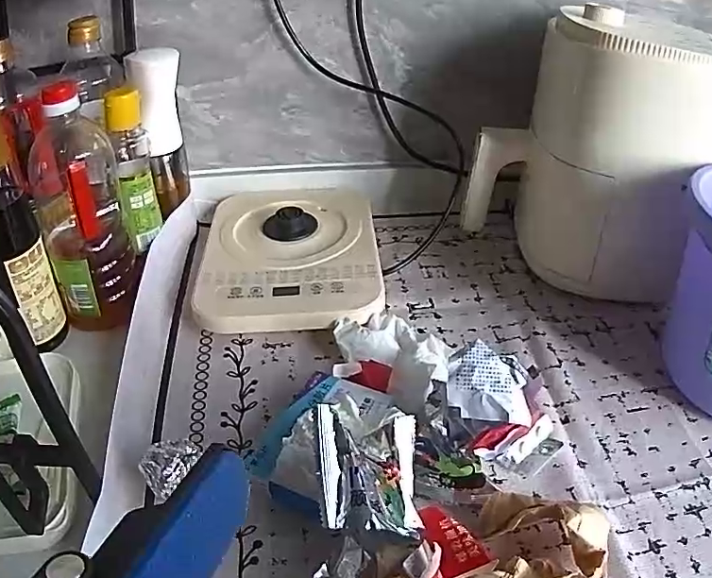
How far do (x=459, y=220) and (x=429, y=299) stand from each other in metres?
0.16

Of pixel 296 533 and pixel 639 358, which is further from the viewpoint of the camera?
pixel 639 358

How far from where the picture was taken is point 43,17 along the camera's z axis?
0.51 meters

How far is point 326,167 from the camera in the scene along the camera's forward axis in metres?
0.66

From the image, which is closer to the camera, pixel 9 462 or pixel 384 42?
pixel 9 462

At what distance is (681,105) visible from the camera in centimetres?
39.7

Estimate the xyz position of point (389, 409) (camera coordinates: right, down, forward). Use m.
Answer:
(0.022, 0.084, 0.401)

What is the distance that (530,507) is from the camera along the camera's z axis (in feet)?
1.03

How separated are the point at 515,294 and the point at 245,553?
0.35 meters

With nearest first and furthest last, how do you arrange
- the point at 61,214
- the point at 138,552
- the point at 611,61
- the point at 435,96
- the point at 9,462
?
the point at 138,552 < the point at 9,462 < the point at 611,61 < the point at 61,214 < the point at 435,96

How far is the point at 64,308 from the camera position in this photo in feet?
1.64

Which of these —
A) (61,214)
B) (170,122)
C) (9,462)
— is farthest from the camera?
(170,122)

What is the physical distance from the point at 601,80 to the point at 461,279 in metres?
0.23

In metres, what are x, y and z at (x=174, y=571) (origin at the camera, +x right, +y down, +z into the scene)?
(-0.034, 0.048, 0.090)

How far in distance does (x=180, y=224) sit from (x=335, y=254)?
176 mm

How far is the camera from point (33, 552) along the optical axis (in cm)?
31.1

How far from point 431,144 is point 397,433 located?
410mm

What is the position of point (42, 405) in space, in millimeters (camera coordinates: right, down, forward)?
(-172, 61, 276)

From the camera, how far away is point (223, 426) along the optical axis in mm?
417

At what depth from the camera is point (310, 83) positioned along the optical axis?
23.68 inches

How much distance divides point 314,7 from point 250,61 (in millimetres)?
89

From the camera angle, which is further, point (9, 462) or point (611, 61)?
point (611, 61)

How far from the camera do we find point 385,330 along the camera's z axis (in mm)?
475
